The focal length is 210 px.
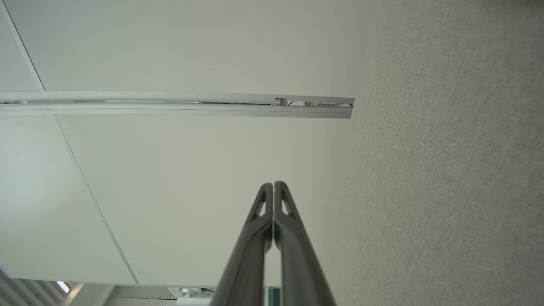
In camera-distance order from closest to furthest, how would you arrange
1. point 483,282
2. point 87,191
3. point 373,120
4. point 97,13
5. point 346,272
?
point 483,282, point 373,120, point 346,272, point 97,13, point 87,191

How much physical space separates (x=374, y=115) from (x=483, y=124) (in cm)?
15.8

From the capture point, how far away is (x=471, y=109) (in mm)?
143

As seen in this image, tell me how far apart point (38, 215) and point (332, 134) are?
1249 millimetres

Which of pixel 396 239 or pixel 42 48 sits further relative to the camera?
pixel 42 48

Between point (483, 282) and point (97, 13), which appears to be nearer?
point (483, 282)

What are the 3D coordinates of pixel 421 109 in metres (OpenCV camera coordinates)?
(0.143, -0.040, 0.194)

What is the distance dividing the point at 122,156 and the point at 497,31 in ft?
2.91

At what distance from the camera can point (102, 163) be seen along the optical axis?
728mm

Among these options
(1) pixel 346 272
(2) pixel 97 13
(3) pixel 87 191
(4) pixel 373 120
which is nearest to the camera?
(4) pixel 373 120

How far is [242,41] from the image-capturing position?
21.95 inches

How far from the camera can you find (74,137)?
0.68 m

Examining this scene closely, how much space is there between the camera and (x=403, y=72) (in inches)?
8.89

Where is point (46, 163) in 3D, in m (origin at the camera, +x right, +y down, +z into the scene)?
(-0.817, 0.043, 0.733)

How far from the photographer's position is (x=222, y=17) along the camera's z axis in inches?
20.94

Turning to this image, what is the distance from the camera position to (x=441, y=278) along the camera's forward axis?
0.16 m

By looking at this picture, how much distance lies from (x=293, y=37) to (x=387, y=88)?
1.241 feet

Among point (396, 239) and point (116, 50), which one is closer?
point (396, 239)

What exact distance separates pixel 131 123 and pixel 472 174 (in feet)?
2.56

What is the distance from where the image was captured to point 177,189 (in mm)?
783

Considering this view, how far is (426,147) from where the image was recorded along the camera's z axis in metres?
0.18

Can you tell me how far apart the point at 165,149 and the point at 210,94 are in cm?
26.0

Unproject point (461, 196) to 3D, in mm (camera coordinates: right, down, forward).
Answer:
(139, 32, 147)
